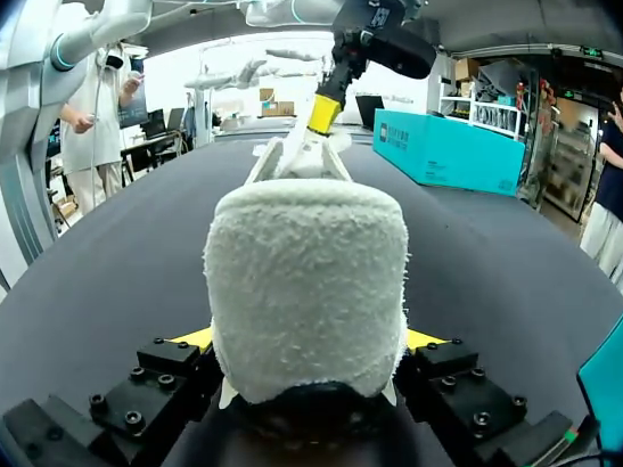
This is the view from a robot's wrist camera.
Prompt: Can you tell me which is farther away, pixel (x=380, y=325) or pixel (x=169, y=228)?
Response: pixel (x=169, y=228)

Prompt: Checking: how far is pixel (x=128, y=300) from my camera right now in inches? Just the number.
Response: 6.1

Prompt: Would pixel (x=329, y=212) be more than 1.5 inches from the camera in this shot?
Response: yes

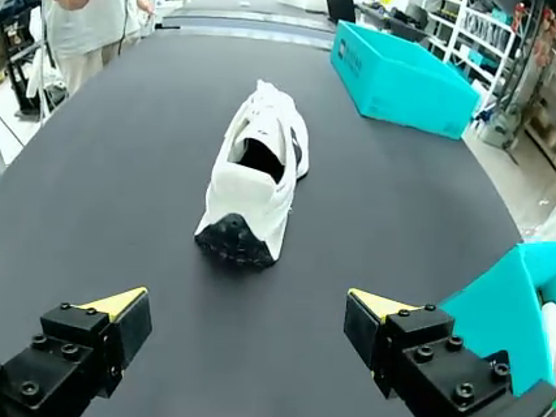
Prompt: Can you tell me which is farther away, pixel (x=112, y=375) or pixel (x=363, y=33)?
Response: pixel (x=363, y=33)

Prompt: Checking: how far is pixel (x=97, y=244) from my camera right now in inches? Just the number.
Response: 10.3

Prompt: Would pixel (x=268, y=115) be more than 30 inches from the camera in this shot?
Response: no

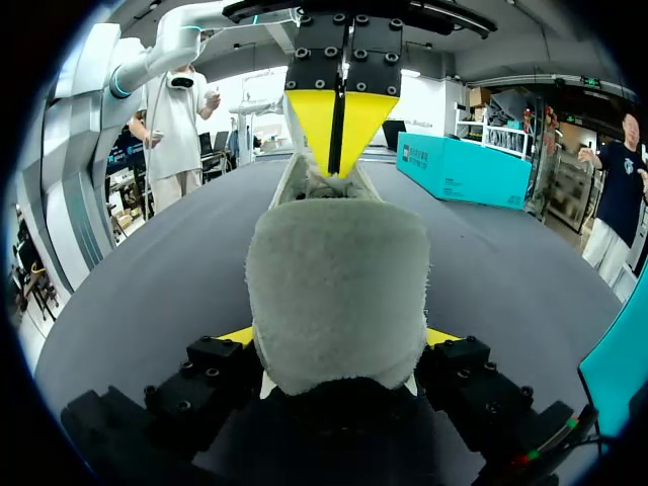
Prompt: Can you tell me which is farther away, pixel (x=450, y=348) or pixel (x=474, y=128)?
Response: pixel (x=474, y=128)

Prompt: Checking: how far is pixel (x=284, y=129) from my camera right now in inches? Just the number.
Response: 147.9

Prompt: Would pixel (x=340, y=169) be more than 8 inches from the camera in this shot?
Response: no

